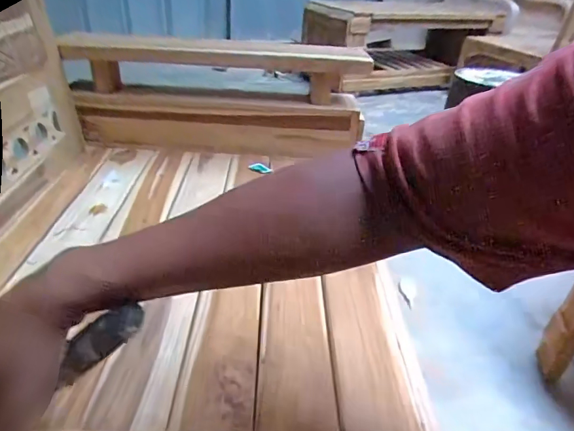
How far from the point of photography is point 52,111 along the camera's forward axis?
654 millimetres

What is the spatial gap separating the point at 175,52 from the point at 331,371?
57.4 cm

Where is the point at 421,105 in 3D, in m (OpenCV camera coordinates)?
(0.860, -0.703, 2.634)

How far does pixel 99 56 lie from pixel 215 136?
23.4cm

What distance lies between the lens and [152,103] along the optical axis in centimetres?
73.8

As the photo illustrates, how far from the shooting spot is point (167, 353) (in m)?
0.396

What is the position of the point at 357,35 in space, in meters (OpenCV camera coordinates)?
(0.399, -1.023, 2.340)

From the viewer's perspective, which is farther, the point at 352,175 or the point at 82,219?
the point at 82,219

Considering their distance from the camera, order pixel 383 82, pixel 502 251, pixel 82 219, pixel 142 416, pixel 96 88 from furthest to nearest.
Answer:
pixel 383 82 > pixel 96 88 > pixel 82 219 > pixel 142 416 > pixel 502 251

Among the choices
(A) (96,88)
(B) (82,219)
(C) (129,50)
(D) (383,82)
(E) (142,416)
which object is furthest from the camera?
(D) (383,82)

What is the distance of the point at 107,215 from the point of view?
59.9 centimetres

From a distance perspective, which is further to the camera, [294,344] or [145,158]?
[145,158]

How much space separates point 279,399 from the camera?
38.4 centimetres

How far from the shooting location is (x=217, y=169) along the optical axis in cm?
75.6

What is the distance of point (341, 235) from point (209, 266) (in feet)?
0.312

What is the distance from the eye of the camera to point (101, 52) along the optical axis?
0.696 m

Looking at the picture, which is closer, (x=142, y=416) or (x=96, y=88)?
(x=142, y=416)

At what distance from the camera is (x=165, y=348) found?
400 mm

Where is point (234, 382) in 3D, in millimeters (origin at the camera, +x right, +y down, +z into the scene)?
(-49, 155, 381)

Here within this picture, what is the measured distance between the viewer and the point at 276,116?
0.762 m

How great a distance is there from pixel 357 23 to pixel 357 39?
0.207 metres

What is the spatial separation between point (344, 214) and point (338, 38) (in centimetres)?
253.5

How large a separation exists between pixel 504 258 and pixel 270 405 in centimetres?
23.9
